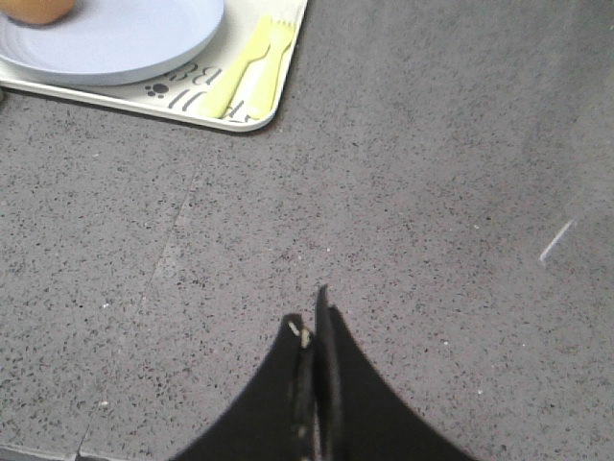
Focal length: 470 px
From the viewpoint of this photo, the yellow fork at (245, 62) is 456 millimeters away.
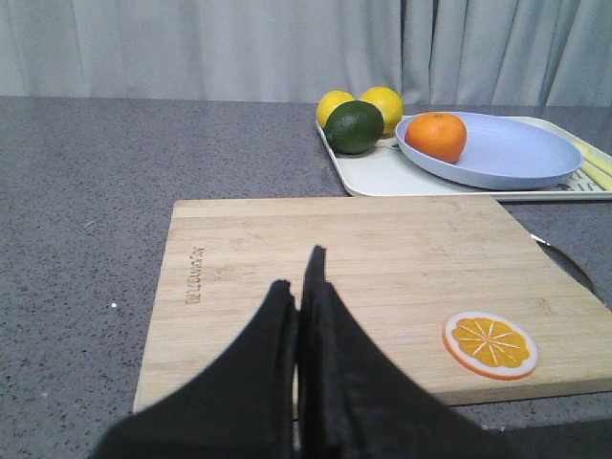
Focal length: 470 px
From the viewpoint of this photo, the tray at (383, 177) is 566 millimeters away.
